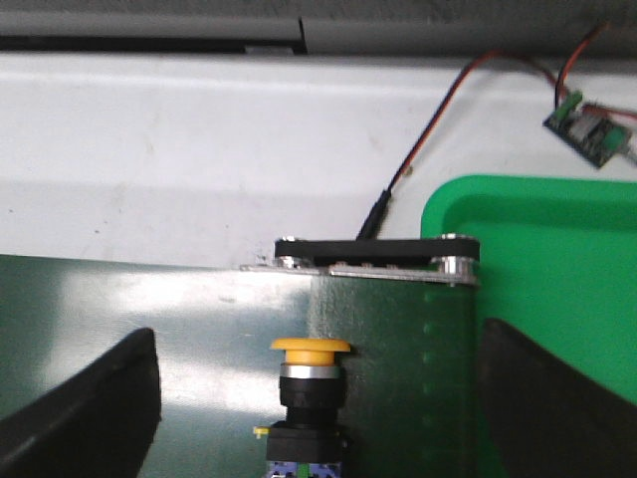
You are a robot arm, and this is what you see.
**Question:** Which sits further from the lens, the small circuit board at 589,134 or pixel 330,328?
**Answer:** Given pixel 330,328 and the small circuit board at 589,134, the farther one from the lens is the small circuit board at 589,134.

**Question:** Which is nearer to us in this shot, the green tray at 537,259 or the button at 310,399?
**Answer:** Looking at the green tray at 537,259 and the button at 310,399, what sits nearer the lens is the button.

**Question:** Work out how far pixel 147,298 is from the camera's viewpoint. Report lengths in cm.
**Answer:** The estimated depth of pixel 147,298 from the camera is 26.6 cm.

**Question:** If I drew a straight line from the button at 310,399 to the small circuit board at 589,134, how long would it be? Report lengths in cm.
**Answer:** The vector from the button at 310,399 to the small circuit board at 589,134 has a length of 26.3 cm.

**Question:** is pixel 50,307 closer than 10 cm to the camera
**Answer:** no

